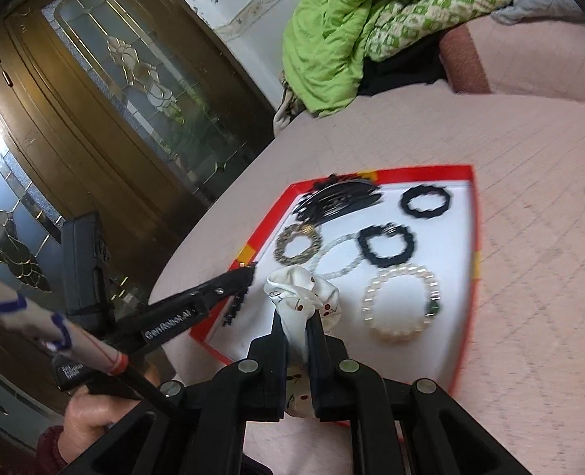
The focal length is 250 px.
The spot at pixel (344,374) appears at a camera distance of 2.9 inches.
By my estimate, the spot at pixel (497,307) is 5.4 inches from the camera.
In the real scene, the spot at pixel (138,167) and the spot at pixel (497,307) are separated by 40.7 inches, point to point.
The photo places the spot at pixel (299,451) at a depth of 5.6 inches.
The distance separating the spot at pixel (256,71) and the spot at pixel (299,451) is roughly 52.0 inches.
In camera coordinates, the spot at pixel (138,167) has a depth of 31.2 inches.
The photo places the spot at pixel (280,133) at a depth of 30.4 inches.
